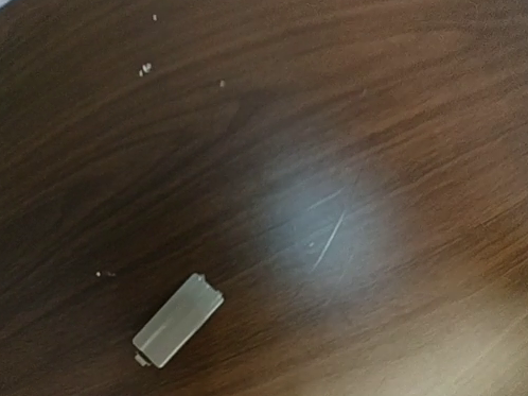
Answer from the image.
The thin grey-beige plastic cover seen at (174, 325) less wide than 40mm? Yes
What is the depth value of the thin grey-beige plastic cover seen at (174, 325) (millimetres)? 200mm
